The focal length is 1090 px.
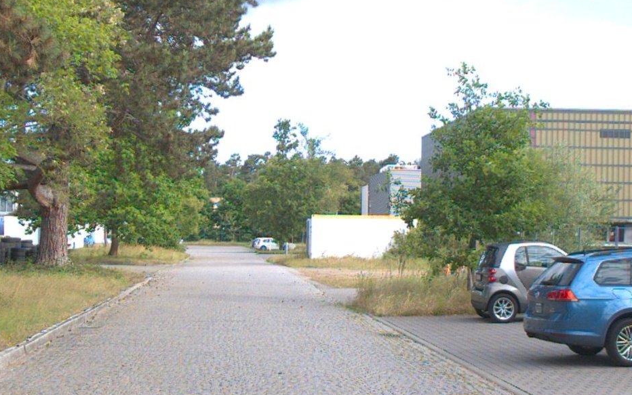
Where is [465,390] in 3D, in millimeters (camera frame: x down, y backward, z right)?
(1988, -11821, 1609)

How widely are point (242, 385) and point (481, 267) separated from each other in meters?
12.2

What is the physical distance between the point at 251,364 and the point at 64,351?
3.38 meters

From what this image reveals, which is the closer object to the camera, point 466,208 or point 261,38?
point 466,208

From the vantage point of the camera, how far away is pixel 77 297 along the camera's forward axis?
954 inches

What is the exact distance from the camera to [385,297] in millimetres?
25227

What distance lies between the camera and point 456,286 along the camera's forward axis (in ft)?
83.2

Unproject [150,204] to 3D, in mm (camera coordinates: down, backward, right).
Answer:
(403, -66792, -10115)

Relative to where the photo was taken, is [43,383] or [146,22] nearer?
[43,383]

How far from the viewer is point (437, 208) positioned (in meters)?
25.4

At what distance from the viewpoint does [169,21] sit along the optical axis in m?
29.6

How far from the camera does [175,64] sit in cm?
2763

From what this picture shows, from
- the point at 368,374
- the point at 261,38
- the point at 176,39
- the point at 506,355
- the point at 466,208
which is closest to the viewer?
the point at 368,374

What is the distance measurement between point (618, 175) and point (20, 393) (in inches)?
2864

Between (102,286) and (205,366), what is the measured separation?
16.0 m

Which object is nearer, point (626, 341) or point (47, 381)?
point (47, 381)

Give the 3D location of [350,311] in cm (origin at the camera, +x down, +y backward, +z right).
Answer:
(251, -2527, 78)

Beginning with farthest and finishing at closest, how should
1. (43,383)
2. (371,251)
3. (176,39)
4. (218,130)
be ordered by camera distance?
(371,251)
(218,130)
(176,39)
(43,383)

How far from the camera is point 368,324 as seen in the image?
2118 cm

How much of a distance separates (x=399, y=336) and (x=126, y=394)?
9168 millimetres

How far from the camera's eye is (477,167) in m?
25.7

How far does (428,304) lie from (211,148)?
19601 mm

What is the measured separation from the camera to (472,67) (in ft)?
86.8
